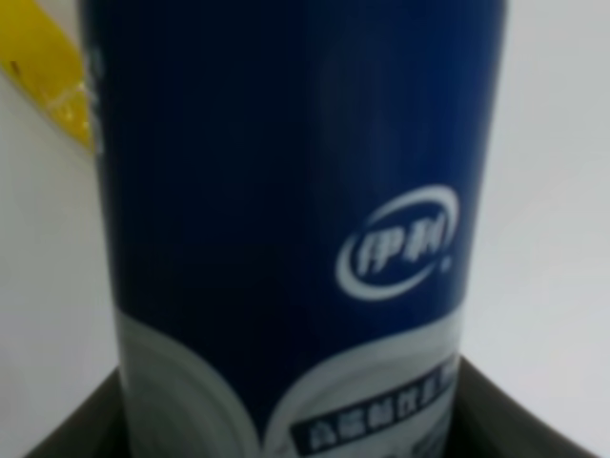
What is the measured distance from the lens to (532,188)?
318 millimetres

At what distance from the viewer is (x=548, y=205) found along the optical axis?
32.0 centimetres

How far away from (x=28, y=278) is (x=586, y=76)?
12.06 inches

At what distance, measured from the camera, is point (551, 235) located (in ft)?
1.052

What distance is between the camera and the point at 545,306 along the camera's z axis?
1.053 ft

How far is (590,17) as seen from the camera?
32.2 cm

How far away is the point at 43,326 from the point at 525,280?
0.811 ft

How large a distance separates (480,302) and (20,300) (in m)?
0.231

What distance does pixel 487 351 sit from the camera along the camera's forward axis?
31.6 cm

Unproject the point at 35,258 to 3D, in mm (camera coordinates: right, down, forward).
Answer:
(-130, 8, 278)

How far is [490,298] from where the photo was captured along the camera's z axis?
315mm

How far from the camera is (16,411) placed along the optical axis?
0.279m

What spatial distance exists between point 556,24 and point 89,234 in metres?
0.267

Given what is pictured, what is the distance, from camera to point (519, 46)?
0.316 metres

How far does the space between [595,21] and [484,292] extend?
6.31 inches

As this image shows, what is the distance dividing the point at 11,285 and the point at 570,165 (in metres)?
0.292

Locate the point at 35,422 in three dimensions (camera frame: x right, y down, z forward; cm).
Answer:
(-13.1, 8.6, 28.1)

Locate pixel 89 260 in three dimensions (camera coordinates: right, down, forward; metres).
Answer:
(-0.107, 0.009, 0.283)
